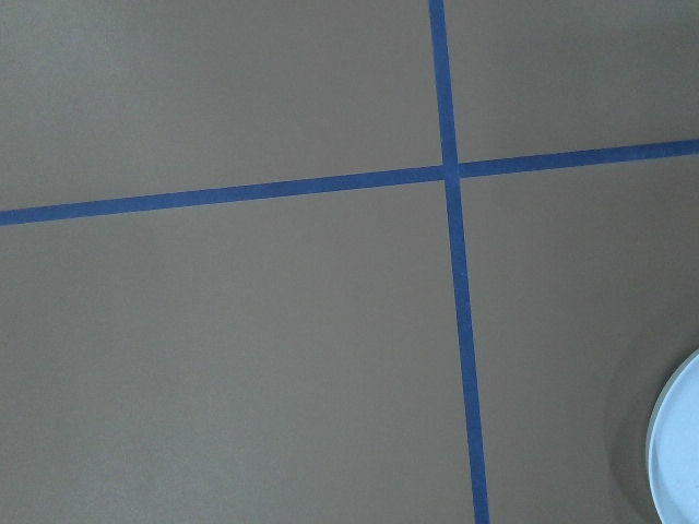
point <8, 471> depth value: 35 centimeters
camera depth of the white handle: Not in the image
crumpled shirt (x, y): Not in view
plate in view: True
